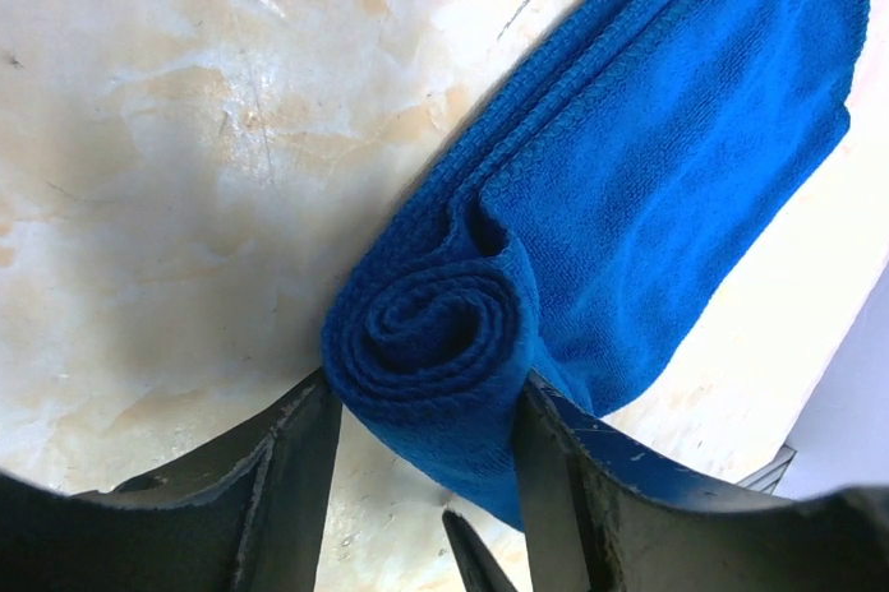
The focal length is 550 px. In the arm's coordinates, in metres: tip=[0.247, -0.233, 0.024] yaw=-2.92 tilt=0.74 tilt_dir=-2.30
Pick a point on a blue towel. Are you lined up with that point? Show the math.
Blue towel: pixel (556, 251)
Spot straight below the gripper: (420, 377)
Offset right in the picture ≈ 0.054 m
Offset up in the picture ≈ 0.024 m
Picture right, in the arm's axes = (cos(yaw), sin(yaw)) = (cos(-2.92), sin(-2.92)) = (-0.976, -0.220)
Picture up, in the arm's axes = (-sin(yaw), cos(yaw)) = (0.220, -0.976)
Move = offset right × picture right + offset up × picture up = 0.054 × (-0.976, -0.220) + 0.024 × (0.220, -0.976) = (-0.047, -0.035) m
Goal = tip + move = (0.247, -0.233) + (-0.047, -0.035) = (0.200, -0.268) m
Distance to move = √((-0.047)² + (-0.035)²) = 0.059 m
Lined up (within 0.02 m)? 0.059 ≥ 0.02, so no
